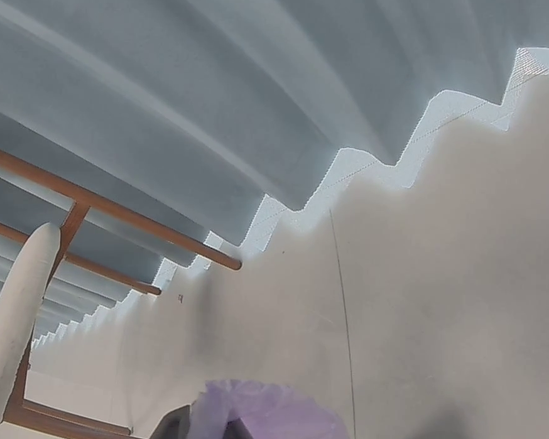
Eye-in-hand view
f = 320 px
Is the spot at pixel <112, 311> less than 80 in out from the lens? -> yep
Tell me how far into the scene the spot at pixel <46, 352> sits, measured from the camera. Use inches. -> I'd estimate 60.0 in.
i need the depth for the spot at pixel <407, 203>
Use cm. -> Its depth is about 57.3 cm.
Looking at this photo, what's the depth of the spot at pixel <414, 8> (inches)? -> I'd say 17.2 in.
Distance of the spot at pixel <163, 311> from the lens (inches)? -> Depth: 35.8 in.
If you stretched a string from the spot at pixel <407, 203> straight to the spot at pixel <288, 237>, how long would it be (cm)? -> Close to 26.6 cm.
